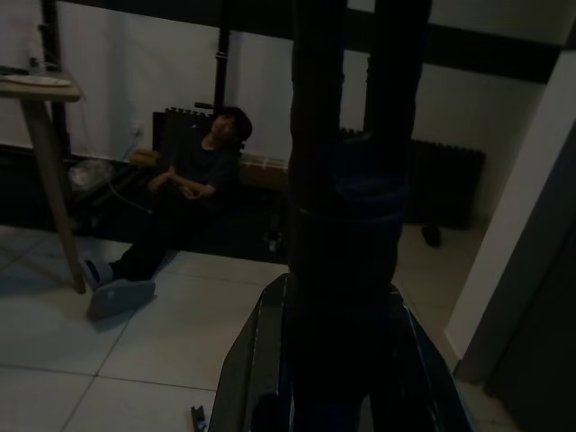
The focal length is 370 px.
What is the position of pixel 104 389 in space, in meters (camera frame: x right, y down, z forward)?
(-0.494, 0.461, 0.957)

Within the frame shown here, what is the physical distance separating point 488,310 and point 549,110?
1.837 ft

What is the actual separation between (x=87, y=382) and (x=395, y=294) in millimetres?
1127

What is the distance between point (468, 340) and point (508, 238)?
337mm

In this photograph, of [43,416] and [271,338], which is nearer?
[271,338]

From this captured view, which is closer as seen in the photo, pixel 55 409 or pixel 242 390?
pixel 242 390

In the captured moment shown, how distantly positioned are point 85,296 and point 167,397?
1.620 feet

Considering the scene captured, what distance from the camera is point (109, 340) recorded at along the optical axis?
3.584ft

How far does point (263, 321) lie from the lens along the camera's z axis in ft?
0.242

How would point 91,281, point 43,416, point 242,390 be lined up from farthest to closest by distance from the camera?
point 91,281
point 43,416
point 242,390

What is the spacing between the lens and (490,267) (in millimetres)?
1031

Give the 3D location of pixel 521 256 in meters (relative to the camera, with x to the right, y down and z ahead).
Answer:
(0.609, 0.107, 0.956)

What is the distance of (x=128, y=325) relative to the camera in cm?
115.5

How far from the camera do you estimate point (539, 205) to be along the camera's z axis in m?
0.908

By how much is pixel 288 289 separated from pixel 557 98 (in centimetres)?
110.7

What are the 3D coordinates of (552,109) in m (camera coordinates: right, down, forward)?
(0.659, -0.269, 0.910)

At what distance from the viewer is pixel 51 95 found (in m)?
0.935

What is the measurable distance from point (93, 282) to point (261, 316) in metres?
1.222

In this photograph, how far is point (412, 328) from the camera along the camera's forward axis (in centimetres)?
7.7

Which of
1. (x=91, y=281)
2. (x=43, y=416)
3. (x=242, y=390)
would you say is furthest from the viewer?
(x=91, y=281)

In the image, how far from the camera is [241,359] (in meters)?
0.067

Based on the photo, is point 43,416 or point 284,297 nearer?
point 284,297

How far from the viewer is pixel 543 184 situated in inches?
35.11
